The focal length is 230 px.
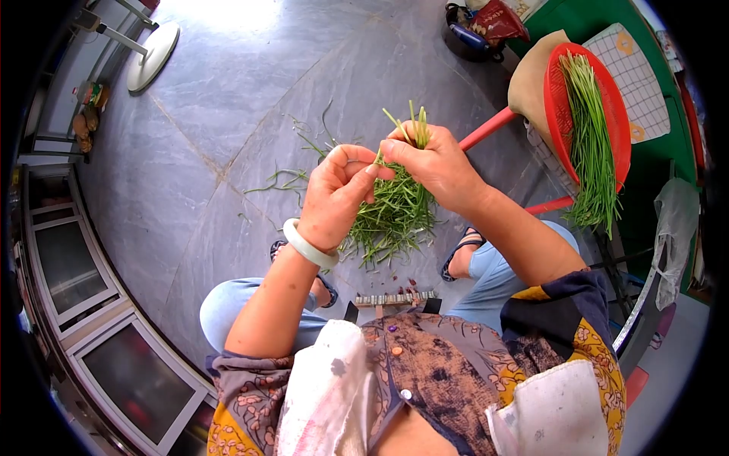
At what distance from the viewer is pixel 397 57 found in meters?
0.620

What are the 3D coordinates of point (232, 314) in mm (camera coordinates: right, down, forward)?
(-186, 131, 278)

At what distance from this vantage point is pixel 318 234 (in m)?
0.237

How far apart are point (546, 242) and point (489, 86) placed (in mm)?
687

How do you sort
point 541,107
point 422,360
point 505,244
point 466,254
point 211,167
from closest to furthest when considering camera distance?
1. point 422,360
2. point 505,244
3. point 541,107
4. point 466,254
5. point 211,167

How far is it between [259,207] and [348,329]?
1.967 feet

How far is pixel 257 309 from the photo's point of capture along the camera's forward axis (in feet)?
0.783

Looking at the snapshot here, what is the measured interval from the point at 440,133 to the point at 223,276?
825 mm

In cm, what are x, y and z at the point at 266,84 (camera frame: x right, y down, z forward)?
(-32.4, -46.9, 64.2)

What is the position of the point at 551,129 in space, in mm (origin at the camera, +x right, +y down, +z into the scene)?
(350, -172, 299)

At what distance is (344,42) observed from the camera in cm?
61.8

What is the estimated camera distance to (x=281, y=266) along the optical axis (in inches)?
9.51

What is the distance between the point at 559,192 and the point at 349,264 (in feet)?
2.897

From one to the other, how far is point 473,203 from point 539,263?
11.7 cm

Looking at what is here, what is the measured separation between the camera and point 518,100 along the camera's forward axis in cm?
35.4

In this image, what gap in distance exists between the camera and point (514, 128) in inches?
25.41

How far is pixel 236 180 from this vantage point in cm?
69.0

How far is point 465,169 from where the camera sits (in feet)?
0.715

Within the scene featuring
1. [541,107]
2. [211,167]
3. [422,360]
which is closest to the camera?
[422,360]

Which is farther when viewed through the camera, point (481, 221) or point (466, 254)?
point (466, 254)

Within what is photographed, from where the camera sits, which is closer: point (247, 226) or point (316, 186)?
point (316, 186)

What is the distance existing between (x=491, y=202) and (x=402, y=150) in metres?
0.111
